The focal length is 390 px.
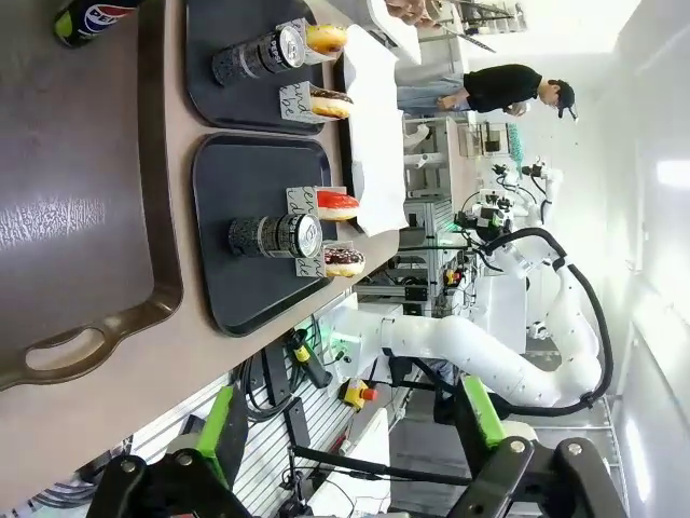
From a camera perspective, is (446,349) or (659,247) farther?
(659,247)

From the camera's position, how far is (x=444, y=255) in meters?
2.625

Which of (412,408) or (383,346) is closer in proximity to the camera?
(383,346)

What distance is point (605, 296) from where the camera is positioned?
13.743ft

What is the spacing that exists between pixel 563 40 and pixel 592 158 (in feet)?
4.956

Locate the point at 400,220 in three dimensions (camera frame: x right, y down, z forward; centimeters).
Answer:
(14.6, -11.3, 101.2)

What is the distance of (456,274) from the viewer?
2.771 m

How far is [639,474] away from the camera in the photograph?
7.741ft

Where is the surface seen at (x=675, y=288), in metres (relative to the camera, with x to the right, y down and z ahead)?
(2.579, 0.191, 2.256)

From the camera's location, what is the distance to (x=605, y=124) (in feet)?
12.693

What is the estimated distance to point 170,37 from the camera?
1.213 feet

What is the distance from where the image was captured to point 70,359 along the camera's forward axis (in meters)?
0.274

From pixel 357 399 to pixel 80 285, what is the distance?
0.955 meters

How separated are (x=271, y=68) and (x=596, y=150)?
16.368 feet

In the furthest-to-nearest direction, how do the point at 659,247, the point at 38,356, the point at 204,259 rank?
the point at 659,247, the point at 204,259, the point at 38,356

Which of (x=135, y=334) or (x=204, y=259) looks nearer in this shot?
(x=135, y=334)

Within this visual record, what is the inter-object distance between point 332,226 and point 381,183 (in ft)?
0.706

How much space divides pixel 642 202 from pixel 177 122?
402.9 centimetres

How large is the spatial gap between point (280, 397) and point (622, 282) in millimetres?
4274

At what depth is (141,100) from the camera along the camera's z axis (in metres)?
0.342

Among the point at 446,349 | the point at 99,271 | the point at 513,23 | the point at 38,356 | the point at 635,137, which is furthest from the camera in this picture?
the point at 513,23

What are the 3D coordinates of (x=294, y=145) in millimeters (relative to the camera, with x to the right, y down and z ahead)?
(-81, -194, 614)

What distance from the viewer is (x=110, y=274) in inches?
12.92
